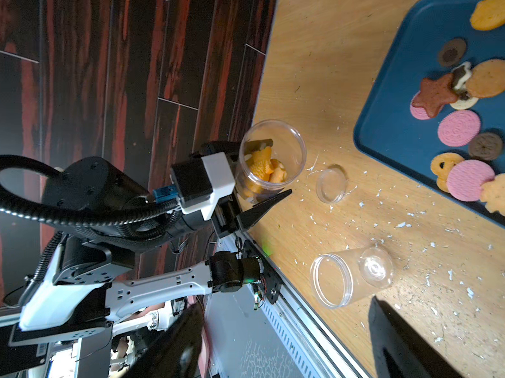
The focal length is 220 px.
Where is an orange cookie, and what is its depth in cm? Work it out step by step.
Pixel: (492, 78)
Edges: (483, 62), (498, 94)
Apparent size = √((498 - 483)² + (94 - 62)²) = 35 px
Physical size ≈ 4.1 cm
Distance = focal length · physical size / apparent size = 220 · 4.1 / 35 = 25.8 cm
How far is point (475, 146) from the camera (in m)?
0.25
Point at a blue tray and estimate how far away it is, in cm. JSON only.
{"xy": [408, 143], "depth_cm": 31.9}
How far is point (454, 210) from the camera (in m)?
0.27
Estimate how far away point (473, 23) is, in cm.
25.7
